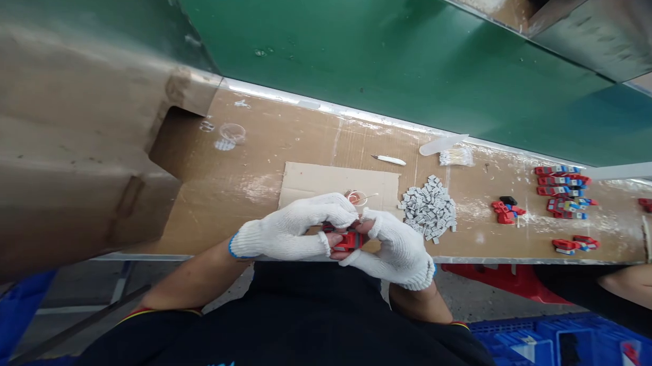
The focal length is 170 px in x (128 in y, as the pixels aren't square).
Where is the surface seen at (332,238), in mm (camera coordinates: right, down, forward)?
(8, 78, 173)

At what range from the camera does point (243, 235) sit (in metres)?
0.20

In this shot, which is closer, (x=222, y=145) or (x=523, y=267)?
(x=222, y=145)

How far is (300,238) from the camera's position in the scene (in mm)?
173

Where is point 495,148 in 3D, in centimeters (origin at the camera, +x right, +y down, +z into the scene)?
(49.1, -13.1, 44.5)

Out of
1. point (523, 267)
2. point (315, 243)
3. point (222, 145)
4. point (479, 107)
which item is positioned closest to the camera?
point (315, 243)

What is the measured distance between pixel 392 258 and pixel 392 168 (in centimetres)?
26.3

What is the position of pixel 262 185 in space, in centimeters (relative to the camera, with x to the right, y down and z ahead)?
(-11.5, 0.7, 31.6)

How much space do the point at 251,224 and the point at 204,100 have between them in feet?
0.97

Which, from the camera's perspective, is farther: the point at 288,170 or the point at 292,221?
the point at 288,170

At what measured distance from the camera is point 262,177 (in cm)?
31.7

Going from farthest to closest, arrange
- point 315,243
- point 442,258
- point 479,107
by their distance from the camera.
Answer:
point 479,107
point 442,258
point 315,243

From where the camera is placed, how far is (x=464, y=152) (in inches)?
15.31

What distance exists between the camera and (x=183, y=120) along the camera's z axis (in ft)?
1.01

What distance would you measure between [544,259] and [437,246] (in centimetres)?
40.3

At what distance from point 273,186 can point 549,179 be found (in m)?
0.77

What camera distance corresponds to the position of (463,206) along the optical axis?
15.24 inches

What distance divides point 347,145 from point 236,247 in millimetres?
297

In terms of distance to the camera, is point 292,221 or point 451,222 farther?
point 451,222

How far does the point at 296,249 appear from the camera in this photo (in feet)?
0.54

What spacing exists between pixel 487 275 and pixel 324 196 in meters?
1.63

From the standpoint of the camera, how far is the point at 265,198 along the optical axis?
1.026ft

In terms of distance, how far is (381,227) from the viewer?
151mm
